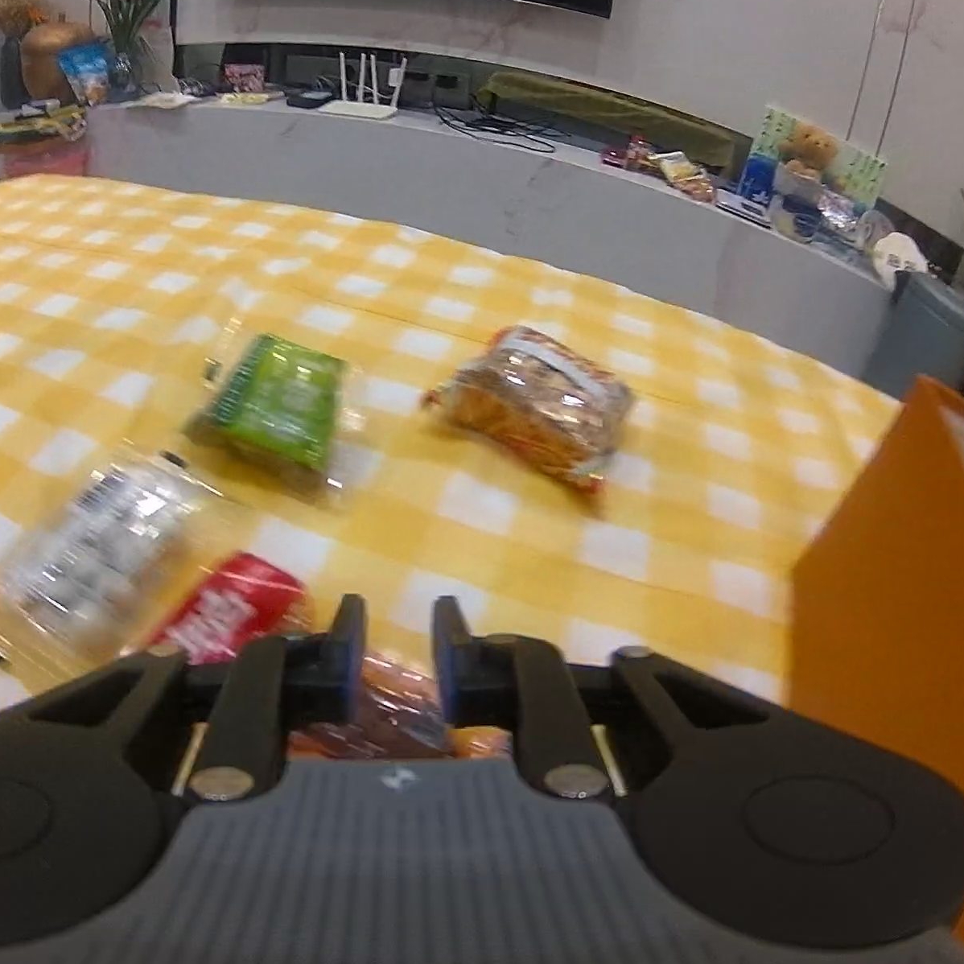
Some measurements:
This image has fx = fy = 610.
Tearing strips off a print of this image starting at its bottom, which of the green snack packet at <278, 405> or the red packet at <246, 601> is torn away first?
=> The red packet.
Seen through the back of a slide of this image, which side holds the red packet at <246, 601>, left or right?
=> Right.
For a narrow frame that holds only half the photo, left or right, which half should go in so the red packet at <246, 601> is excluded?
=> Right.
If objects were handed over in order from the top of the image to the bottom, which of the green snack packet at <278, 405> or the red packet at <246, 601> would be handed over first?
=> The green snack packet.
